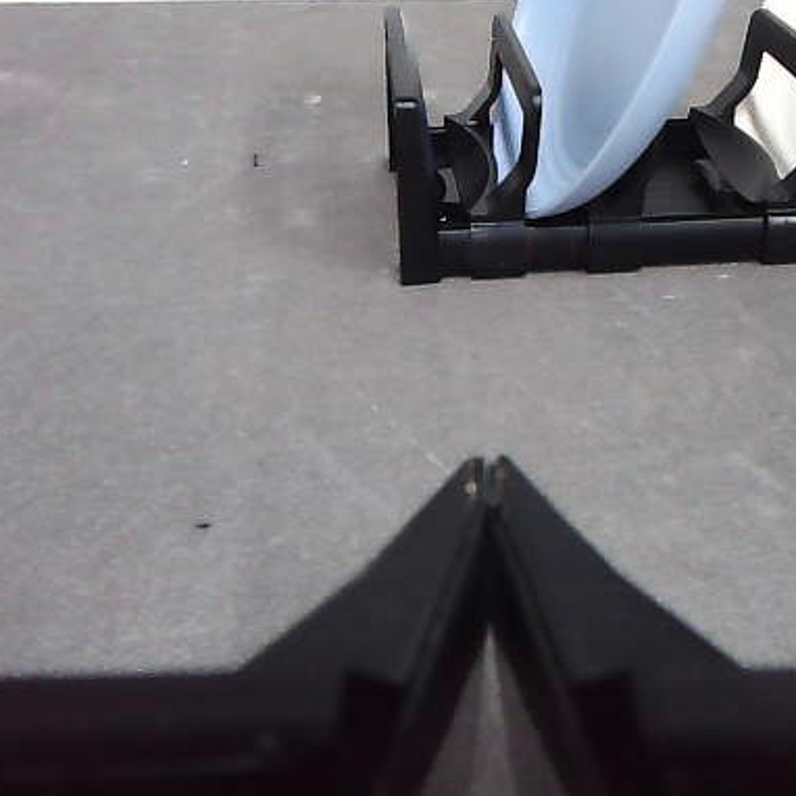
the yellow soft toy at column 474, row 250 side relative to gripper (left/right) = Not visible
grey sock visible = No
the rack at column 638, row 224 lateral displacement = 6 cm right
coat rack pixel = No coat rack visible
